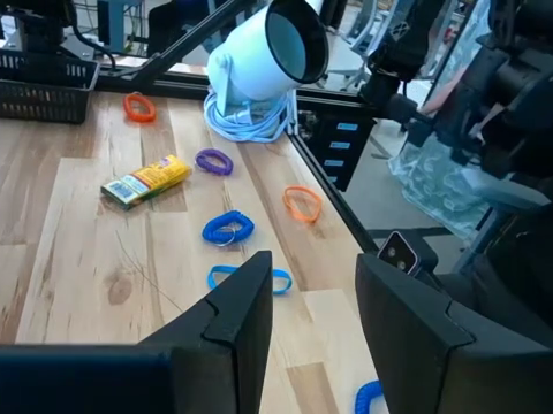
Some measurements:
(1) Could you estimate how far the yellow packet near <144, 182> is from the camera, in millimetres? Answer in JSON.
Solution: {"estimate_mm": 402}
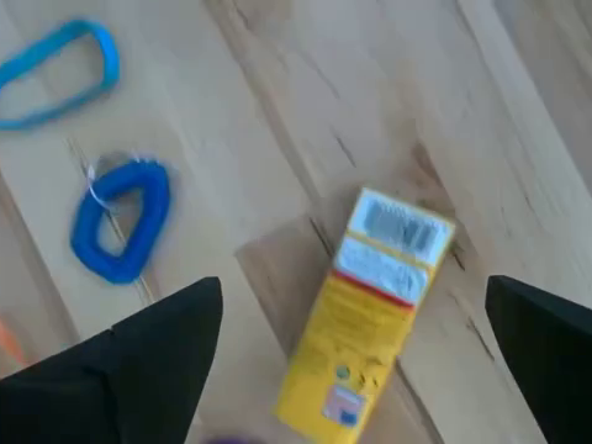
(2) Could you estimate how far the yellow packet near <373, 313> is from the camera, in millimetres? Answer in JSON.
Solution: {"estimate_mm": 142}
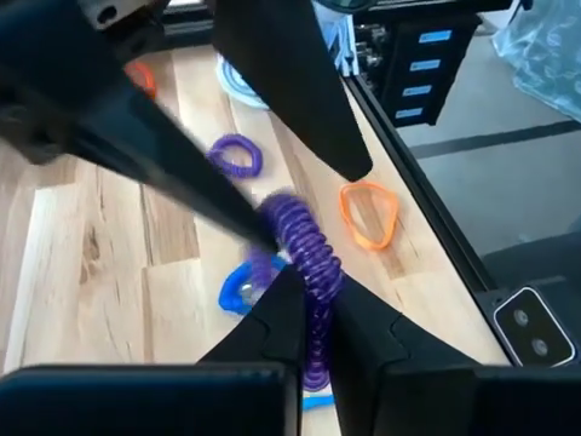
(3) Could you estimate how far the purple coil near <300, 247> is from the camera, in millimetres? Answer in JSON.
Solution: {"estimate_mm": 97}
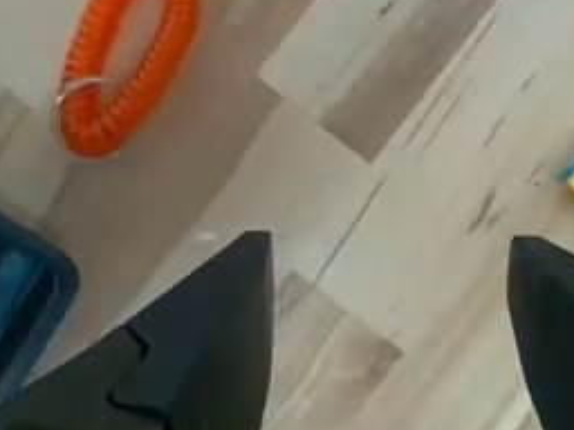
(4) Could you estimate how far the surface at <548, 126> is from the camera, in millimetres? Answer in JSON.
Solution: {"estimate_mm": 224}
